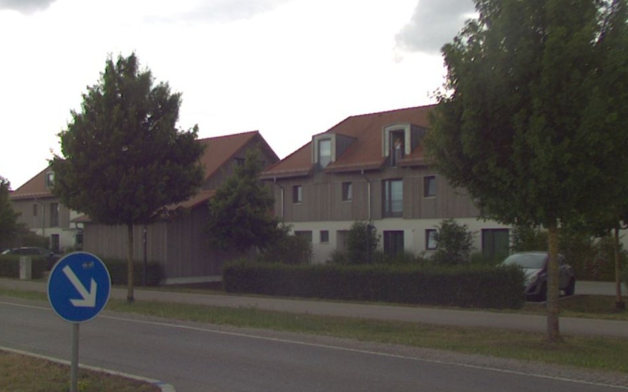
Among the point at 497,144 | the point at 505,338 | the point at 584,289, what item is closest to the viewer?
the point at 497,144

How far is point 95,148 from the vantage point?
17.8 meters

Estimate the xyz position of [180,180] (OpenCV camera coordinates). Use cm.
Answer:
(-377, -41, 1848)

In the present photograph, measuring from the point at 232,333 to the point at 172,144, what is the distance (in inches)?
313

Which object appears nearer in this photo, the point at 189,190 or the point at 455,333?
the point at 455,333

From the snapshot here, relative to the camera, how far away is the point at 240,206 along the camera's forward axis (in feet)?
91.0

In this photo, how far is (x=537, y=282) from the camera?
21028mm

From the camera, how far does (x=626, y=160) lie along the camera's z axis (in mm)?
12011

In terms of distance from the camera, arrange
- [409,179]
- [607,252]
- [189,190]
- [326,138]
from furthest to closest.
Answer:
[326,138] → [409,179] → [607,252] → [189,190]

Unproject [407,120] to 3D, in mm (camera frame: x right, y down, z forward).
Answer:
(5758, -4653, 43461)

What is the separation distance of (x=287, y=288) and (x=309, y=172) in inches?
759

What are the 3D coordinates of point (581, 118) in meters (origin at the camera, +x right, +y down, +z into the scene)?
(4.15, -1.18, 11.15)

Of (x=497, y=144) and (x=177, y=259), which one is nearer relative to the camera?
(x=497, y=144)

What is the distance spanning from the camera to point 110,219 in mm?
18610

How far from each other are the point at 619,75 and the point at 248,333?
708 cm

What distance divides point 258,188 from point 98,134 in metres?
10.9

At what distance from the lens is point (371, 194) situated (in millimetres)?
39644

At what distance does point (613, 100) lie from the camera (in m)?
10.4

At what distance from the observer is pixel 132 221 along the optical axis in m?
18.4

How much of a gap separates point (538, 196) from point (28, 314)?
995 cm

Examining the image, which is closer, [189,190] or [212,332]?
[212,332]

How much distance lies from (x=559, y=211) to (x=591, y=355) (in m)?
2.33

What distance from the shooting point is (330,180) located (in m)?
41.3
